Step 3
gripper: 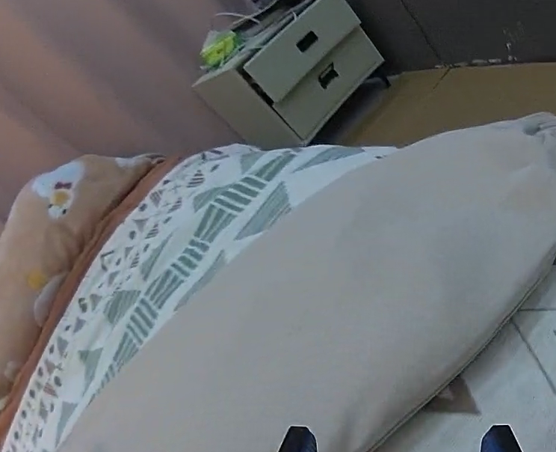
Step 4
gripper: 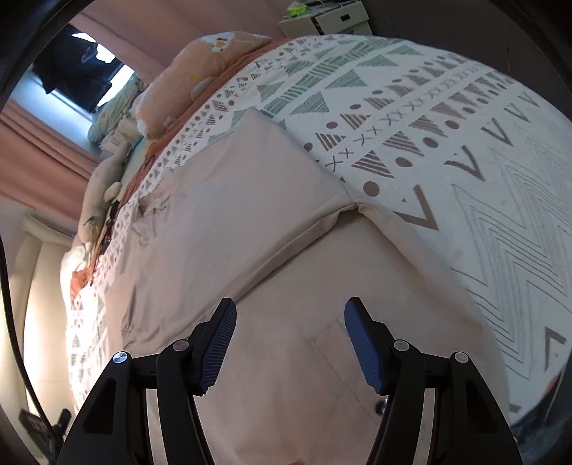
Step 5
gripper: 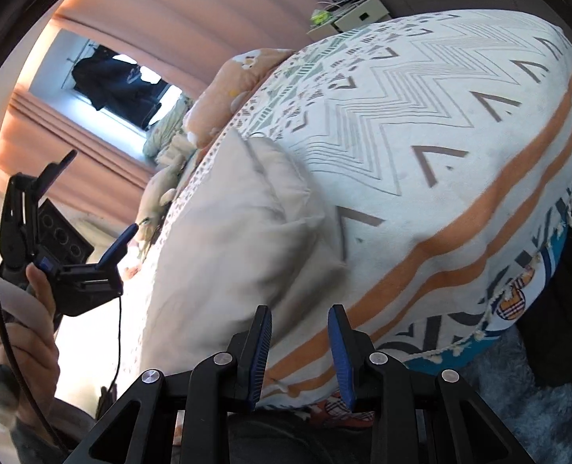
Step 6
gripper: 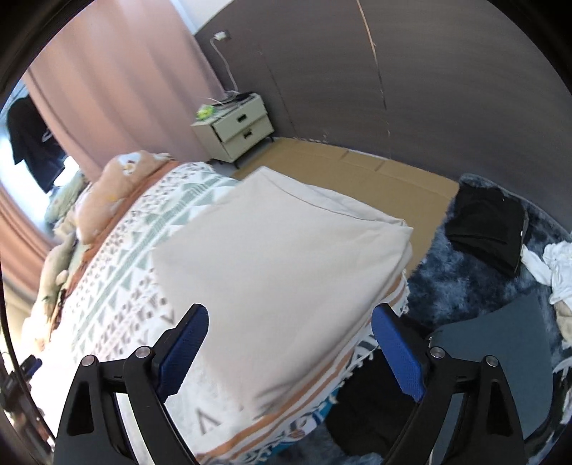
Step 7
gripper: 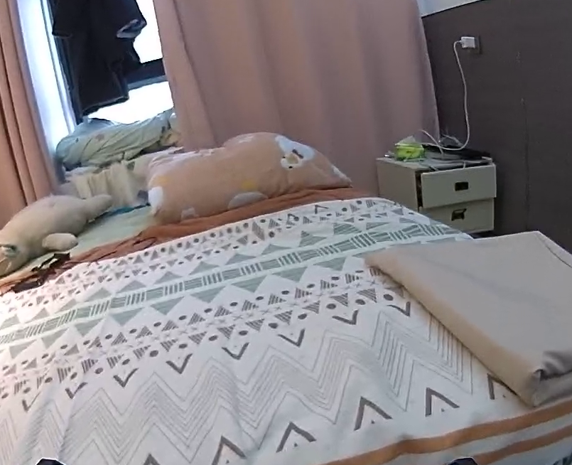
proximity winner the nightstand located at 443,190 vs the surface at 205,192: The surface at 205,192
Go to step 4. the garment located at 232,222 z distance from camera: 28.5 centimetres
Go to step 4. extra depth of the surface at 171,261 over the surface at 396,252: 17.1 centimetres
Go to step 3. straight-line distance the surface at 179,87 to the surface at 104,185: 71.8 centimetres
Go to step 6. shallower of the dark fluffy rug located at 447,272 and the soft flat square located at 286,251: The soft flat square
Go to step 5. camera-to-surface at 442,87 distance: 15.6 centimetres
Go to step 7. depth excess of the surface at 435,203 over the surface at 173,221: 38.4 centimetres
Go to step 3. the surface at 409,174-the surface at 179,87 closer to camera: The surface at 409,174
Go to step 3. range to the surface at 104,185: 94.9 centimetres
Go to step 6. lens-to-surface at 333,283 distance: 27.5 centimetres
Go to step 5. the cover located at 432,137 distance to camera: 14.6 centimetres
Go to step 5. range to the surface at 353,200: 16.8 centimetres
